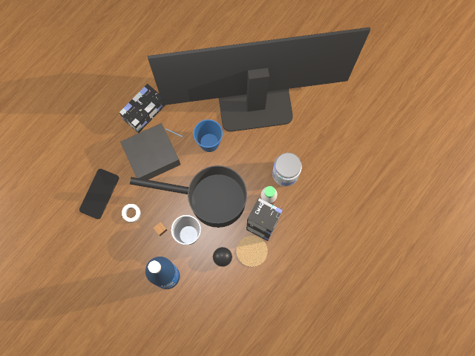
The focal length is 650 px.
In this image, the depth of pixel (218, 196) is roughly 1.95 m.
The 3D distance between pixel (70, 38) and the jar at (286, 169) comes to 0.82 m.
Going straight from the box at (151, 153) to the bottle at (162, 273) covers 0.41 m.
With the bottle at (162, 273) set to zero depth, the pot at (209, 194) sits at 0.28 m.
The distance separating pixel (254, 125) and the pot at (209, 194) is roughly 0.25 m.
